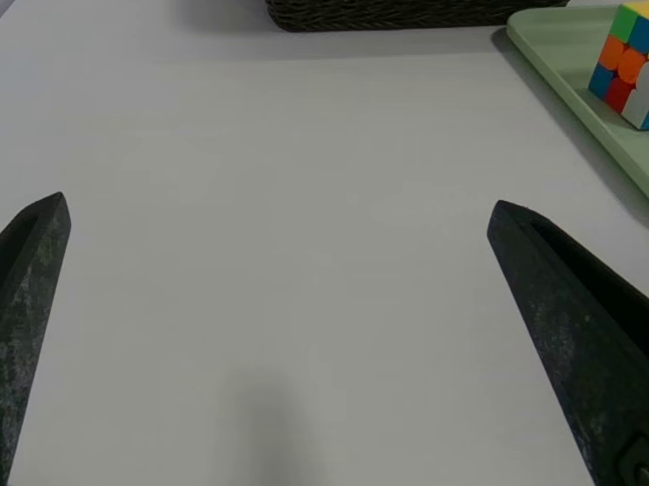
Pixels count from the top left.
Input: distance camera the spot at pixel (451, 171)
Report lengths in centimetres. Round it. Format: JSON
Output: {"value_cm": 32}
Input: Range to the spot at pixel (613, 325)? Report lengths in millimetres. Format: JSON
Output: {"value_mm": 93}
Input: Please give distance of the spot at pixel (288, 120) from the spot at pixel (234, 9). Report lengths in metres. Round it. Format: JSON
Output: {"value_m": 0.20}
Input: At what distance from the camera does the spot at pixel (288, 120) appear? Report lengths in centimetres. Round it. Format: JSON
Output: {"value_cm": 36}
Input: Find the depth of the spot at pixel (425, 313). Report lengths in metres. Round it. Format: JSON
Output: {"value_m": 0.24}
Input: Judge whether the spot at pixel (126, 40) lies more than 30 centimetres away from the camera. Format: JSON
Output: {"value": true}
